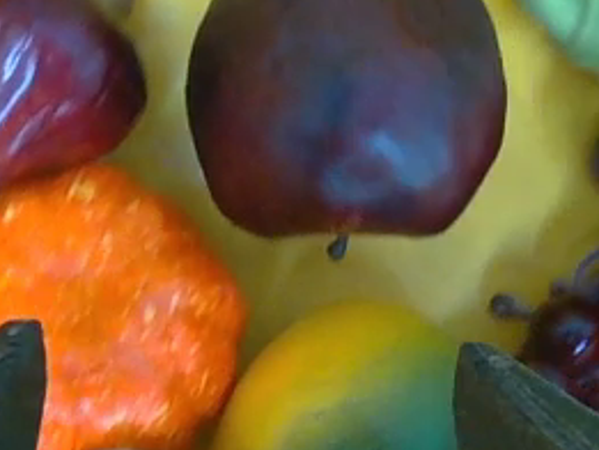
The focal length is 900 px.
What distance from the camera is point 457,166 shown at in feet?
0.613

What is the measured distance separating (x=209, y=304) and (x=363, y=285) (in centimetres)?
6.7

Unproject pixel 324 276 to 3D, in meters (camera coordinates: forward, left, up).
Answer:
(0.259, -0.007, -0.015)

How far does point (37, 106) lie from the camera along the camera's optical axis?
195 millimetres

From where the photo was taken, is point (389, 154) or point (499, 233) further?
point (499, 233)

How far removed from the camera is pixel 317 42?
185 millimetres

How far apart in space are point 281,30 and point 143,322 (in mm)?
70

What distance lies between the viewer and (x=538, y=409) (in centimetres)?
11.0

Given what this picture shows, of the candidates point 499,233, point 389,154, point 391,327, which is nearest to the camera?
point 389,154

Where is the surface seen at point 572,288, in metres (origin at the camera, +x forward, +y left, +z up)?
(0.249, -0.074, -0.017)

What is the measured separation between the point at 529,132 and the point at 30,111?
14.2 centimetres

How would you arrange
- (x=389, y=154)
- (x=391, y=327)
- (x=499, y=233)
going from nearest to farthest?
1. (x=389, y=154)
2. (x=391, y=327)
3. (x=499, y=233)

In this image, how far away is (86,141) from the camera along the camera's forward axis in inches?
8.07

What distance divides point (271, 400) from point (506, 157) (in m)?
0.108

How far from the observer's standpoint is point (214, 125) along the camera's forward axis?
194 millimetres

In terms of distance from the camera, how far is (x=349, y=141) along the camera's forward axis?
7.18 inches

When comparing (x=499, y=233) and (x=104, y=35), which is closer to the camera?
(x=104, y=35)

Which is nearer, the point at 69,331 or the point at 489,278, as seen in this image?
the point at 69,331

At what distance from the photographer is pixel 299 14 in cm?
18.6

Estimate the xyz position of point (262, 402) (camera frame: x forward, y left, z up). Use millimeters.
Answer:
(201, 8, -40)

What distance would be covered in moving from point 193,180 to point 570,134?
10.9 cm

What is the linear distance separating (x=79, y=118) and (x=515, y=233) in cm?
13.1

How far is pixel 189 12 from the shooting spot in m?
0.250
